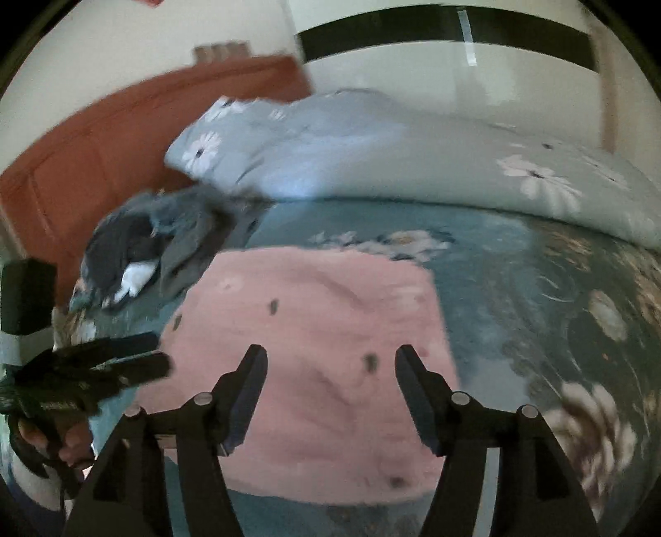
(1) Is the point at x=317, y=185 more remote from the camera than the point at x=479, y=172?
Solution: yep
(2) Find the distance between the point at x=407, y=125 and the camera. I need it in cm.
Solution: roughly 76.3 cm
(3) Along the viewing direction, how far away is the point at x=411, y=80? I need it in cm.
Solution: roughly 104.3 cm
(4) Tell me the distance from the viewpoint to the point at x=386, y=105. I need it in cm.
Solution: roughly 93.9 cm
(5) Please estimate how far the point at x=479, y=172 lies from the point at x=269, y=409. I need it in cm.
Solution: roughly 48.3 cm
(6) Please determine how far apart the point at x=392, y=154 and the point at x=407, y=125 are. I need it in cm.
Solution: roughly 39.1 cm
